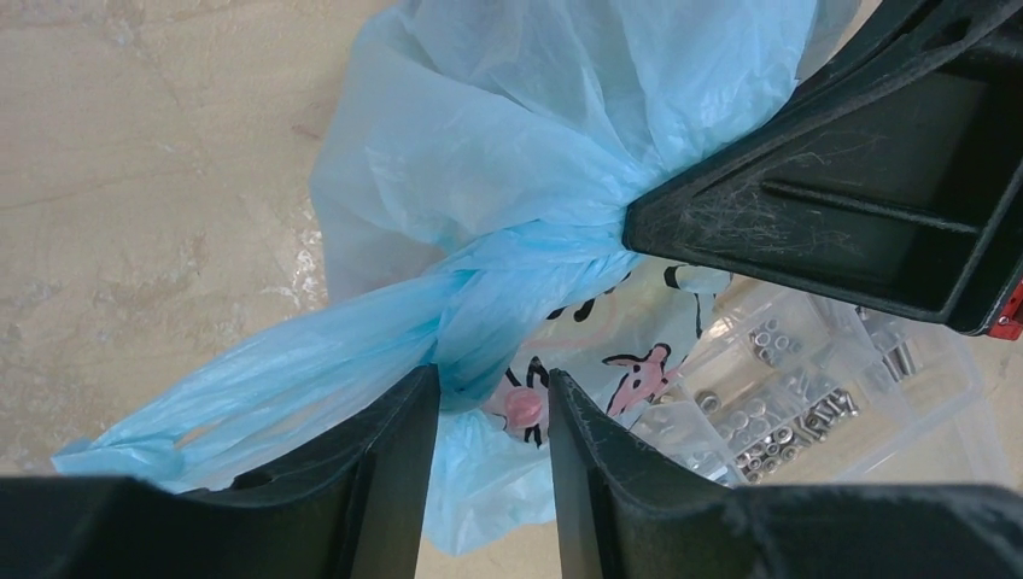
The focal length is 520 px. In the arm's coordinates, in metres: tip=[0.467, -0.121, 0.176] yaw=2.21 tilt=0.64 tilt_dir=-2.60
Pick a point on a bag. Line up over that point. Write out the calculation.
Bag: pixel (527, 107)
Going straight down, the gripper lands at: (491, 376)
Error right in the picture ~ 0.010 m
Error up in the picture ~ 0.075 m
Picture right, in the arm's axes = (cos(yaw), sin(yaw)) = (cos(2.21), sin(2.21)) = (-0.597, 0.803)
Picture up, in the arm's axes = (-sin(yaw), cos(yaw)) = (-0.803, -0.597)
Move = error right * picture right + error up * picture up = 0.010 * (-0.597, 0.803) + 0.075 * (-0.803, -0.597) = (-0.066, -0.037) m
New position = tip + move = (0.467, -0.121) + (-0.066, -0.037) = (0.401, -0.158) m
Length of the move = sqrt((-0.066)**2 + (-0.037)**2) = 0.076 m
Already lined up (within 0.02 m)? 0.076 >= 0.02, so no
